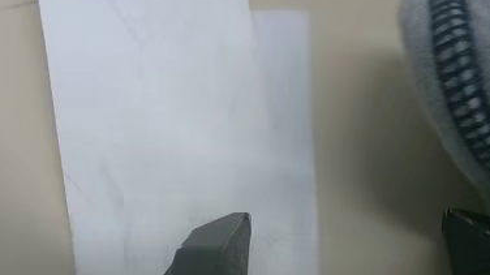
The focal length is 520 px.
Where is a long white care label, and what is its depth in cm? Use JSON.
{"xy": [153, 99], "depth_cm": 10.9}
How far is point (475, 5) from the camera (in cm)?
8.2
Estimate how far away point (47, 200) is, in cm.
10.3
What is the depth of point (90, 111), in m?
0.108
